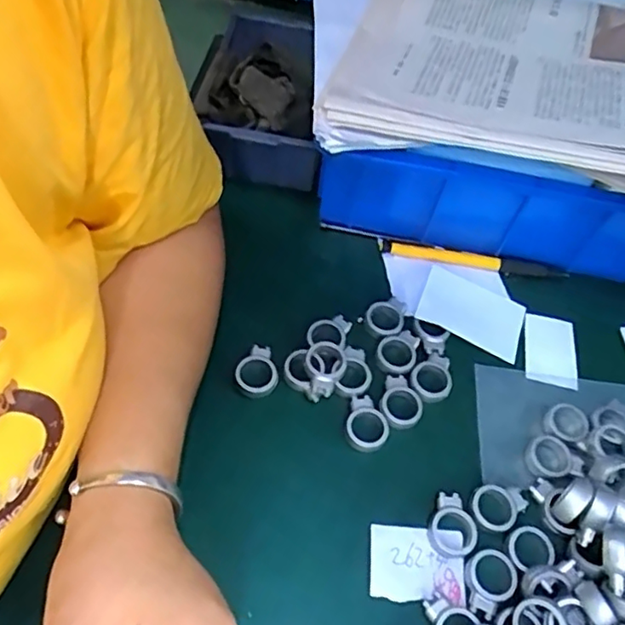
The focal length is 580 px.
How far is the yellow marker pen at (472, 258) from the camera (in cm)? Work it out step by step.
Opposite edges: (378, 246), (568, 275)
Physical size across the line of sight ≈ 14.2 cm
Size in the image = √((568 - 378)² + (275 - 246)²) = 192 px
Distance = focal length × physical size / size in the image = 580 × 14.2 / 192 = 42.9 cm
